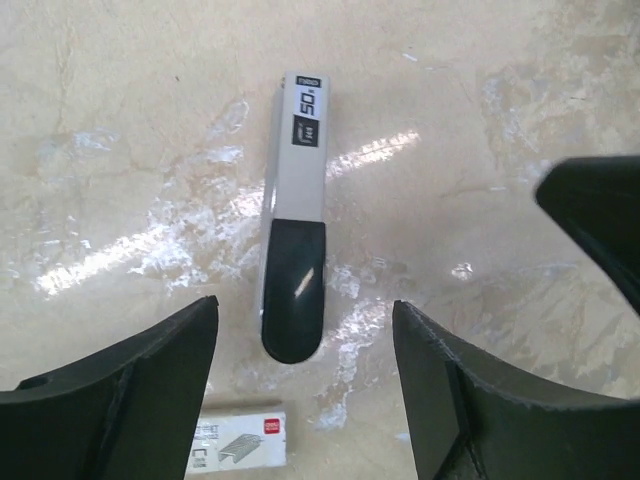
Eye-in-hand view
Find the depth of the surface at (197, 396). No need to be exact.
Approx. 12 centimetres.
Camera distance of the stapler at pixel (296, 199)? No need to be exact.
Approx. 18 centimetres.
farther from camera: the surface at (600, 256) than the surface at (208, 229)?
No.
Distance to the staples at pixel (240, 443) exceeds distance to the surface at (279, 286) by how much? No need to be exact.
Approx. 4 centimetres.
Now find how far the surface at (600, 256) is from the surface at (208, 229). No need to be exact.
Approx. 19 centimetres.
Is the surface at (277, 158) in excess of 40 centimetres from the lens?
No.
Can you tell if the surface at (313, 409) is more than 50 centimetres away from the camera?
No.
